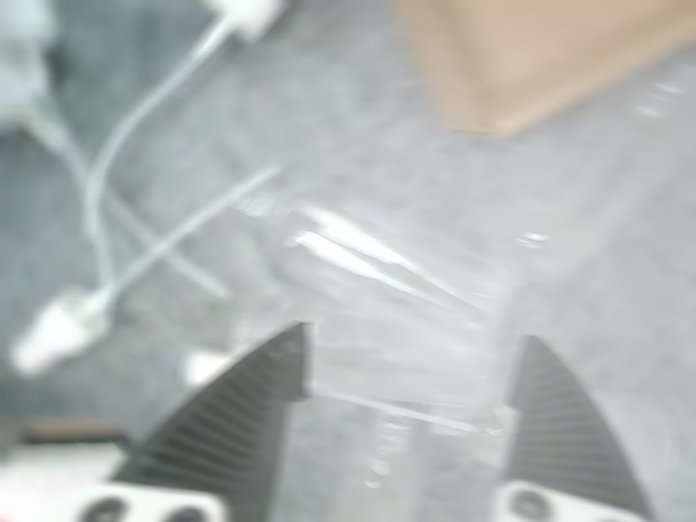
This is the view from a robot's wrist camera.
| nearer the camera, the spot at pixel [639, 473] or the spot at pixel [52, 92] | the spot at pixel [52, 92] |
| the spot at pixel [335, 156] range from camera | 0.217 m |
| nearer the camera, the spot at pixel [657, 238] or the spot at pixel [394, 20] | the spot at pixel [394, 20] |
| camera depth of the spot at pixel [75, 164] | 0.208 m |
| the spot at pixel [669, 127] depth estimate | 0.227 m |
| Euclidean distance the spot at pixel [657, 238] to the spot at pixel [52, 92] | 0.280 m |
